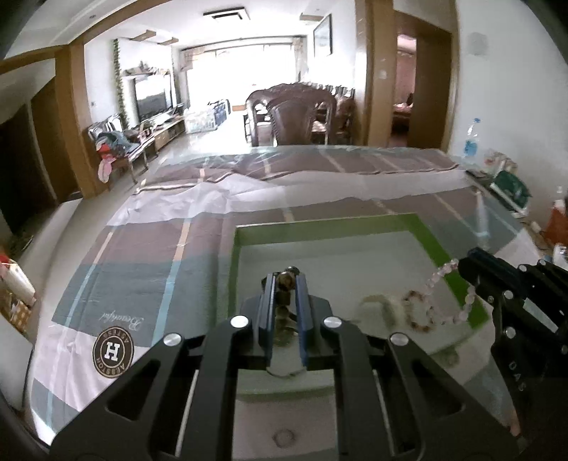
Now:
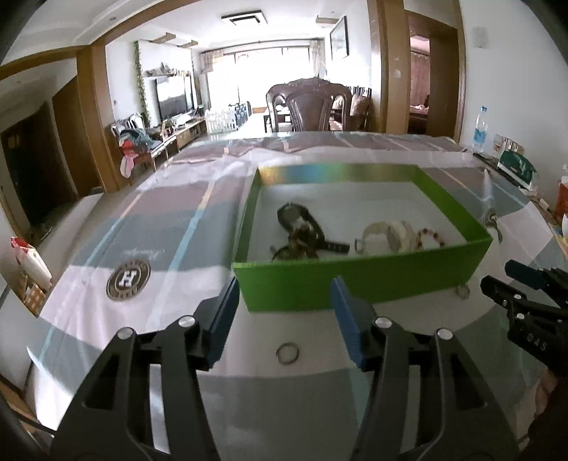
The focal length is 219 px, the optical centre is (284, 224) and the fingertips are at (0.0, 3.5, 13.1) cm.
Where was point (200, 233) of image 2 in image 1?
[178, 301]
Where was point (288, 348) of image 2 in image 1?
[284, 434]
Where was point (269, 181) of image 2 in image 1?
[251, 240]
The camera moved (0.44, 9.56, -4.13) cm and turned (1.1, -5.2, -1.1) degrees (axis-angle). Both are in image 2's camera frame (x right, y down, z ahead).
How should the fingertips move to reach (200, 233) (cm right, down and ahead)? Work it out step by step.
Same point in image 1: (178, 301)
Lens distortion: too large to triangulate
Depth by eye ≈ 32.2 cm
Right of the camera ≈ -13.1 cm
Down from the camera ≈ 1.4 cm
From the fingertips = (right, down, depth) − fingertips = (-13.1, 1.4, 32.2) − (0.0, 3.5, 13.1) = (-13.1, -2.1, 19.1) cm
Between the fingers? no
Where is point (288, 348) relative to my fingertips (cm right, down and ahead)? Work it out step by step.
Same point in image 1: (284, 434)
Lens distortion: too large to triangulate
Depth by eye ≈ 17.7 cm
Right of the camera ≈ 0.4 cm
Down from the camera ≈ 11.3 cm
From the fingertips = (right, down, depth) − fingertips = (0.4, 11.3, 17.7) − (0.0, 3.5, 13.1) = (0.4, 7.8, 4.6) cm
Between the fingers? no
